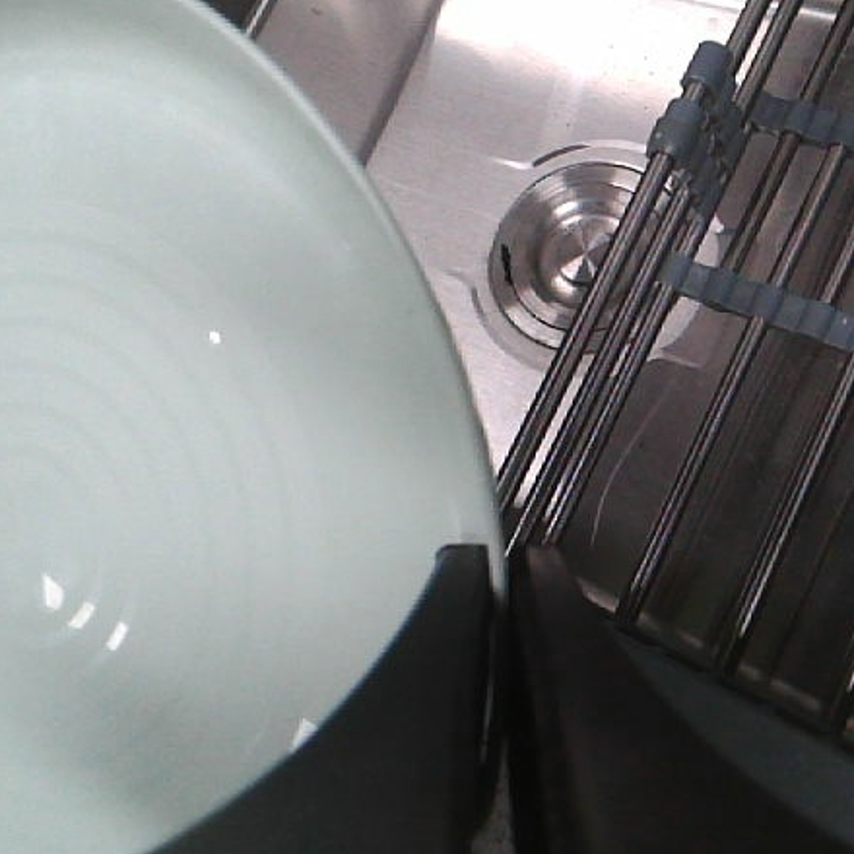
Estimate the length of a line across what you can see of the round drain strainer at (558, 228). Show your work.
Physical span ≈ 9.5 cm
Edges: (512, 320), (592, 161)
Apparent span = √((592 - 512)² + (320 - 161)²) = 178 px
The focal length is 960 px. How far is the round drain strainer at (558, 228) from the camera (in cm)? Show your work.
Depth = focal length × physical span / apparent span = 960 × 9.5 / 178 = 51.2 cm
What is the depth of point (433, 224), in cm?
52.9
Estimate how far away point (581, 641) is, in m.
0.092
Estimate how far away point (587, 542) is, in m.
0.457
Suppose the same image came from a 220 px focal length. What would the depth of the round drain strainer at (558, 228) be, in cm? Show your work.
Depth = focal length × physical span / apparent span = 220 × 9.5 / 178 = 11.7 cm
